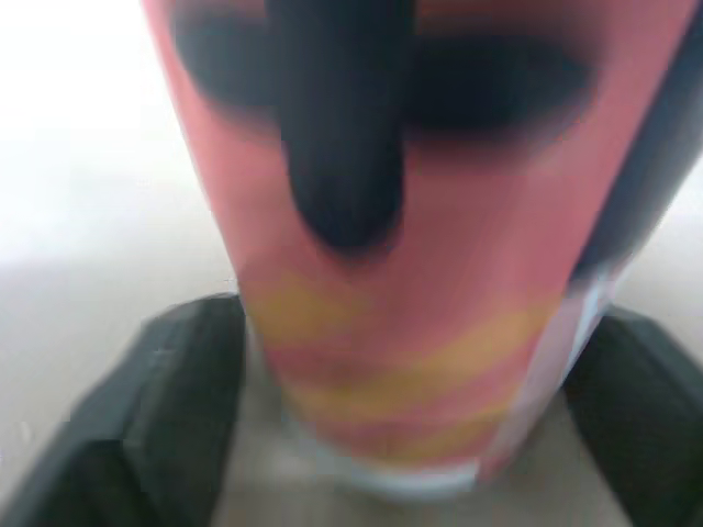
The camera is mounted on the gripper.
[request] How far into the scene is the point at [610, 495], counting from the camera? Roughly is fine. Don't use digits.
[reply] seven centimetres
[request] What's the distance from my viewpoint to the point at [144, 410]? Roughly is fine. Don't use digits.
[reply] six centimetres
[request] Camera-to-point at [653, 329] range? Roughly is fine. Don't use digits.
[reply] seven centimetres
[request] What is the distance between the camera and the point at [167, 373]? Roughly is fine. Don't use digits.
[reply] six centimetres
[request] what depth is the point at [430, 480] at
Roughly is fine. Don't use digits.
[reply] seven centimetres
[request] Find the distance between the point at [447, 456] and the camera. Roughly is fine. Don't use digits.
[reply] seven centimetres
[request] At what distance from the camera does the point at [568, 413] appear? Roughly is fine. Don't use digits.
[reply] eight centimetres
